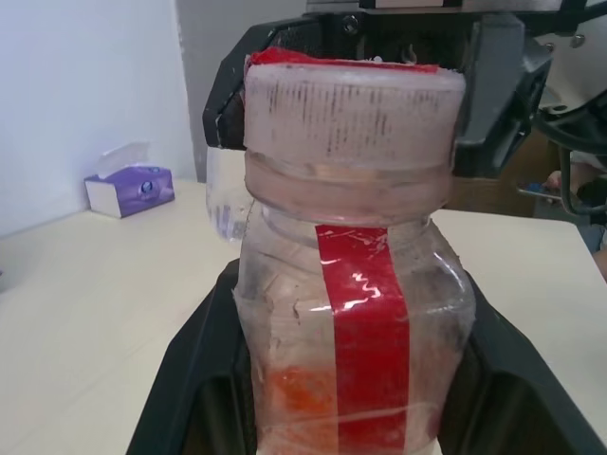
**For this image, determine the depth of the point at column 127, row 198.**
About 62 centimetres.

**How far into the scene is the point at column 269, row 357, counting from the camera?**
About 6 centimetres.

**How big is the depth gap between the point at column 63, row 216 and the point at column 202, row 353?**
About 57 centimetres.

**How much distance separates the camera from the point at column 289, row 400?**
About 6 centimetres.

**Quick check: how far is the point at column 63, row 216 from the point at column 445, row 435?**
About 71 centimetres.

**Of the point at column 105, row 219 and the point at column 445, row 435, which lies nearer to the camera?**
The point at column 445, row 435.

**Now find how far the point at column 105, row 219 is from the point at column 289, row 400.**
About 65 centimetres.

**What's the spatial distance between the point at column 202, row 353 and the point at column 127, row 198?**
About 63 centimetres.

